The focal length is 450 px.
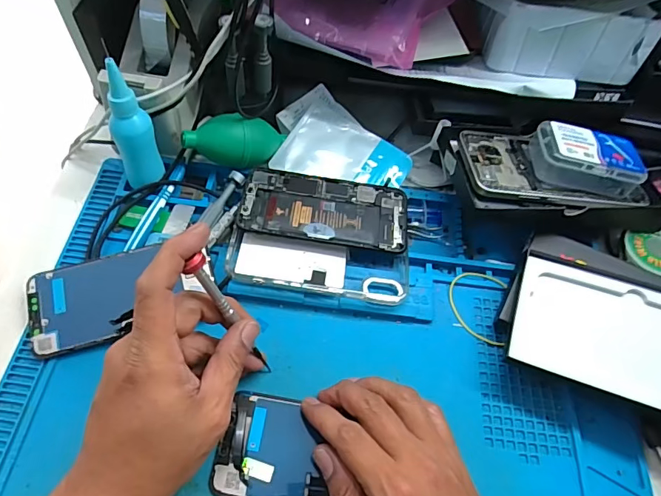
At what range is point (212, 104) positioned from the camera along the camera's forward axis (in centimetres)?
43.8

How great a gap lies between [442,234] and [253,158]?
192 millimetres

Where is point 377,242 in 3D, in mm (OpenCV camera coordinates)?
(41, -5, 391)

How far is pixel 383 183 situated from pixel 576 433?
0.850ft

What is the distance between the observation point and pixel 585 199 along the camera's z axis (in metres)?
0.391

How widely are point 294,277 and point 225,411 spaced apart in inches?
5.14

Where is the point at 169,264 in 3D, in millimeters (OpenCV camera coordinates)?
(-94, 10, 257)

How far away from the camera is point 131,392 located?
0.787ft

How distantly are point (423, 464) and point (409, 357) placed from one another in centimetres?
10.7

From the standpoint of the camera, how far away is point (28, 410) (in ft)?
1.043

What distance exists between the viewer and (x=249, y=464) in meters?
0.313

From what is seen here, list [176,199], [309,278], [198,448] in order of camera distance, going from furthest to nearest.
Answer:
[176,199], [309,278], [198,448]

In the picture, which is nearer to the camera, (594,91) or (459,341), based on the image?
(459,341)

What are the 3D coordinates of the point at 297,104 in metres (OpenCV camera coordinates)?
(-0.034, -0.146, 0.456)

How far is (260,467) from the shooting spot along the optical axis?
31.3 centimetres

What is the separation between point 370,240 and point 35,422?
29.3 cm

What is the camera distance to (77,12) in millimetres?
397

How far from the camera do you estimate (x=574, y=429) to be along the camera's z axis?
1.144 feet

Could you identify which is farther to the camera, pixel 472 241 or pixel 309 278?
pixel 472 241

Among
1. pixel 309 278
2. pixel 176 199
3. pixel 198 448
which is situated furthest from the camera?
pixel 176 199

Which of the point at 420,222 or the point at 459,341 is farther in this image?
the point at 420,222

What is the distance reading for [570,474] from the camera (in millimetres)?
333

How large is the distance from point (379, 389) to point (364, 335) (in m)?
0.061
